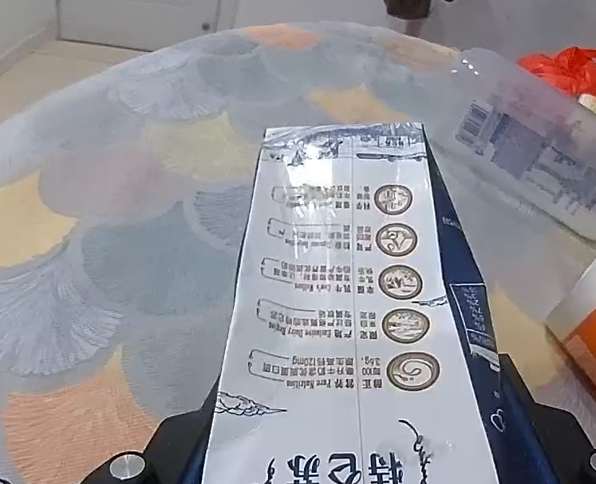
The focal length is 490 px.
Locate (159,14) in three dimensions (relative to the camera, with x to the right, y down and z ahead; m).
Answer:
(-0.605, -0.935, 1.840)

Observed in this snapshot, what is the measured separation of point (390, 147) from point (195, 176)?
0.101 metres

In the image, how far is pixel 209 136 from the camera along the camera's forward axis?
0.781ft

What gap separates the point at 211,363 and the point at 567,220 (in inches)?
7.92

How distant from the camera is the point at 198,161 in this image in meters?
0.224

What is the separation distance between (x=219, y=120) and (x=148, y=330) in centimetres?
12.8

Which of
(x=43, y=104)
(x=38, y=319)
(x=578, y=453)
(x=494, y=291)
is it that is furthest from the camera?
(x=43, y=104)

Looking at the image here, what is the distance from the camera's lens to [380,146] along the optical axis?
150 millimetres

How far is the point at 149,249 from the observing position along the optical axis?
18.5 cm

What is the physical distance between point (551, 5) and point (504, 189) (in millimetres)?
1680

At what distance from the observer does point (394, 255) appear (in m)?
0.119

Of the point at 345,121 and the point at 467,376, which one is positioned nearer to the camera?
the point at 467,376

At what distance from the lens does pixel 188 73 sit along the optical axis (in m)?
0.274

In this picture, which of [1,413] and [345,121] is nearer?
[1,413]

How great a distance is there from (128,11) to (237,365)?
7.038ft

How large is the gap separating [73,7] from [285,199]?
226.9 cm

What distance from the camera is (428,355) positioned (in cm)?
9.6

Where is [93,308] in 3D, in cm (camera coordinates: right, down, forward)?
(-7.3, 2.3, 16.2)

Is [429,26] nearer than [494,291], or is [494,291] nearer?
[494,291]

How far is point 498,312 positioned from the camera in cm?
19.3

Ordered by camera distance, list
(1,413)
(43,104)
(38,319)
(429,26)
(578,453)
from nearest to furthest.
(578,453) → (1,413) → (38,319) → (43,104) → (429,26)

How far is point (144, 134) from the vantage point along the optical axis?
0.756 feet

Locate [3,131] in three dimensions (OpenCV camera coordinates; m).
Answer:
(-0.155, -0.056, 0.217)
